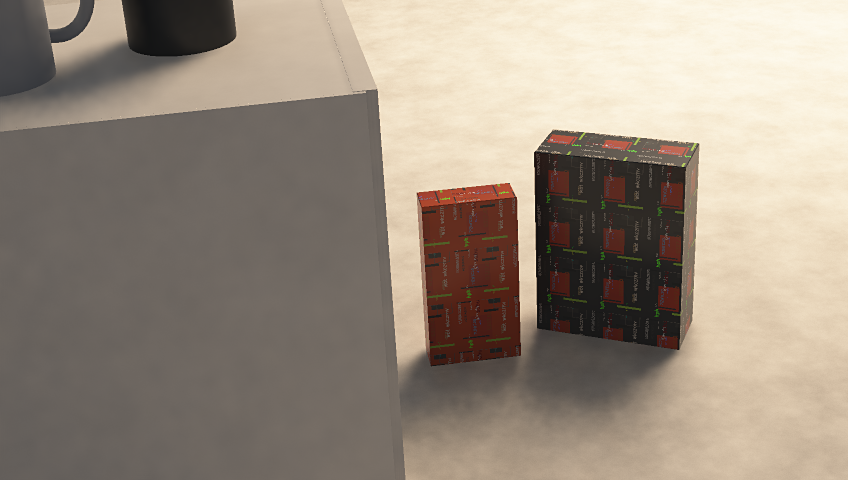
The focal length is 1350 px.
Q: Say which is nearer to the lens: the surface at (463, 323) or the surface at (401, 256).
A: the surface at (463, 323)
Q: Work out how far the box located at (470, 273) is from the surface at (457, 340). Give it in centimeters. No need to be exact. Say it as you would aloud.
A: eight centimetres
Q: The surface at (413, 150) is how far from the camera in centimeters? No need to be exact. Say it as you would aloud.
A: one hundred ninety-six centimetres
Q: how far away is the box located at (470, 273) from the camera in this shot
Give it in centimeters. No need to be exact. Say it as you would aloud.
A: one hundred thirty-eight centimetres
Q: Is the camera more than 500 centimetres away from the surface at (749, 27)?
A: no
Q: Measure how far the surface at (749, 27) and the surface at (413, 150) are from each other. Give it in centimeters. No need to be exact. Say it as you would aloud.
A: seventy-seven centimetres
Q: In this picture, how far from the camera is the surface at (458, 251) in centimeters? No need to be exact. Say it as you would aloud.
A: one hundred thirty-seven centimetres
